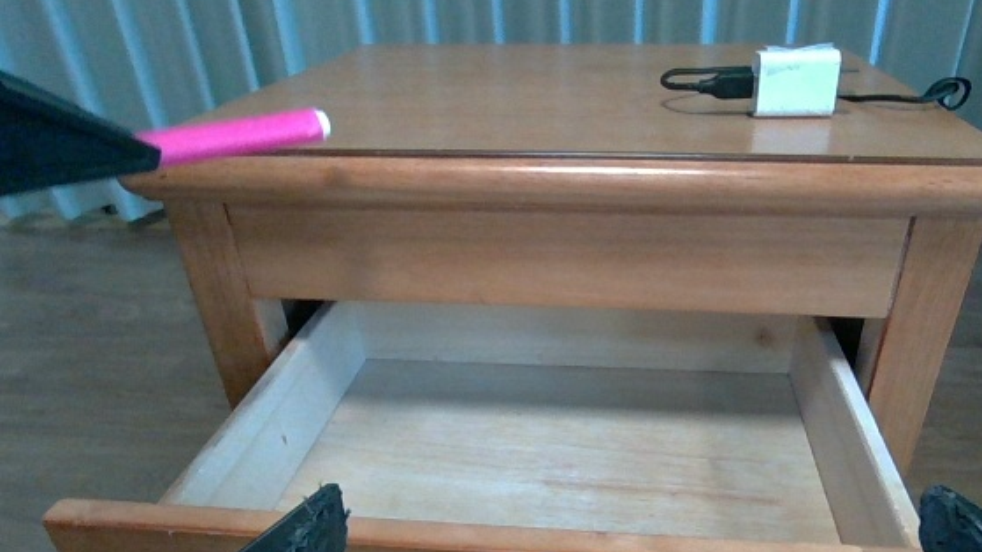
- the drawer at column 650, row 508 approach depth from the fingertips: 9.0 inches.
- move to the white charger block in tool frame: Right by 5.1 inches / up by 0.0 inches / forward by 14.1 inches.
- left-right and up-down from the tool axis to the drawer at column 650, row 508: Right by 1.7 inches / down by 8.5 inches.
